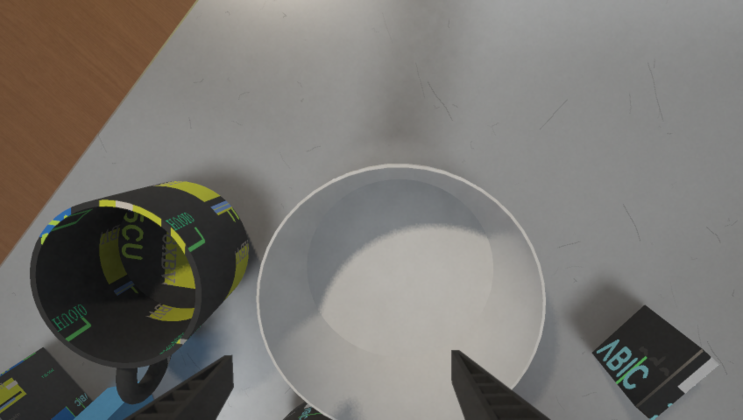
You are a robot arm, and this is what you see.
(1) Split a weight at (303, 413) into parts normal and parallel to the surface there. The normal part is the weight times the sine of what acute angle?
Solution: 7°
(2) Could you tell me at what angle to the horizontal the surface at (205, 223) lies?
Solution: 90°
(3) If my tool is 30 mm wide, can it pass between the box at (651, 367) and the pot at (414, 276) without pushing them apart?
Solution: yes
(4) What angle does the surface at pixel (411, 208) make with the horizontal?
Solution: 0°
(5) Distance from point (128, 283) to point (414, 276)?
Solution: 176 mm
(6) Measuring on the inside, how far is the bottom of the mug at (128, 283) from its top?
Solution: 66 mm
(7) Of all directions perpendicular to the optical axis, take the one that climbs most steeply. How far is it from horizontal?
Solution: 12°
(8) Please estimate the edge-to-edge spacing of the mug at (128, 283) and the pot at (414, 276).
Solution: 24 mm
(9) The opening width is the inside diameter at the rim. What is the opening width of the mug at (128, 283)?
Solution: 78 mm
